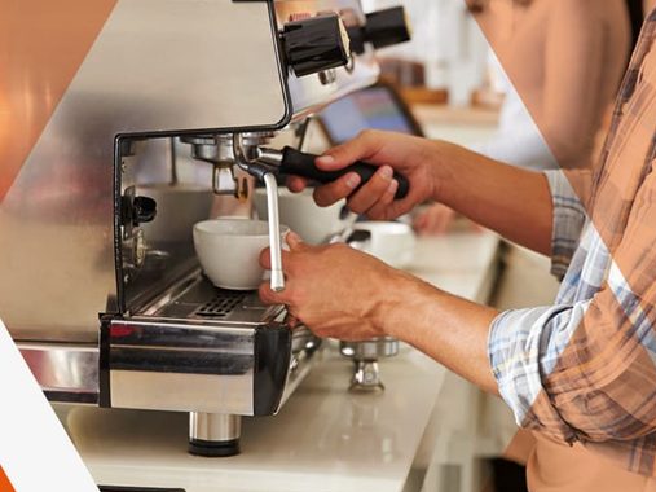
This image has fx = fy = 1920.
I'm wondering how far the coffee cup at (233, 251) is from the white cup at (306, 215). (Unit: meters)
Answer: around 0.31 meters
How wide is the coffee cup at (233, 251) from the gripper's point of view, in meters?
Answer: around 0.08 meters
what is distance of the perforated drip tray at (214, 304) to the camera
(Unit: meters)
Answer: around 1.87 meters
